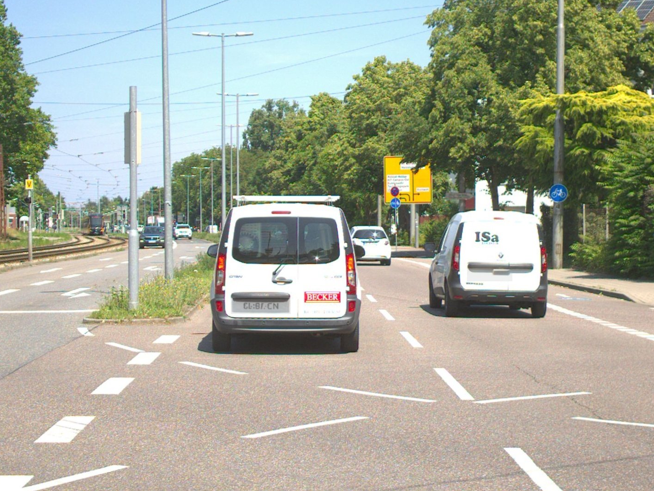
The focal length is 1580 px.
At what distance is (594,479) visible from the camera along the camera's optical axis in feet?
31.1

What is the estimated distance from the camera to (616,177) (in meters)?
52.1

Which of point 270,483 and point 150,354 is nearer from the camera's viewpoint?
point 270,483

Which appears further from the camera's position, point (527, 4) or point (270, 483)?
point (527, 4)

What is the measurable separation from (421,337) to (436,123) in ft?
188

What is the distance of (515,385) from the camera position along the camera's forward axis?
49.3ft

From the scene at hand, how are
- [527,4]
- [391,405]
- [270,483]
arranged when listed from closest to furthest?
1. [270,483]
2. [391,405]
3. [527,4]

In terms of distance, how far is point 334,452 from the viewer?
10584 millimetres

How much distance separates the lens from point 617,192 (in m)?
51.9

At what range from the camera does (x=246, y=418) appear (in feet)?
40.8

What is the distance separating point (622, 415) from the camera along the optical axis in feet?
41.6

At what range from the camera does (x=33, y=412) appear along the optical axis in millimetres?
12820

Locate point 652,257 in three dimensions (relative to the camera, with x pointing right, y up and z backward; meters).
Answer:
(8.66, -0.31, -42.08)

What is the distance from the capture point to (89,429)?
38.2 feet

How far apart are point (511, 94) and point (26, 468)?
69590 millimetres

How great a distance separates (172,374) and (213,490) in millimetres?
6809

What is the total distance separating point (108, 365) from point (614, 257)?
30.1m

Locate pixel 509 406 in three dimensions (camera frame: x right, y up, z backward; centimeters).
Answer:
(154, -135, -1332)

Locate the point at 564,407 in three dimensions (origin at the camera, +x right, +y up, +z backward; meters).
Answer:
(1.99, -1.35, -13.27)

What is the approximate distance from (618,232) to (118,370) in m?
35.3

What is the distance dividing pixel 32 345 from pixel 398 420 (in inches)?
329

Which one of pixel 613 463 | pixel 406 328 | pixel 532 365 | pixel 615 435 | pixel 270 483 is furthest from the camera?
pixel 406 328

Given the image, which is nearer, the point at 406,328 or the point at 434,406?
the point at 434,406
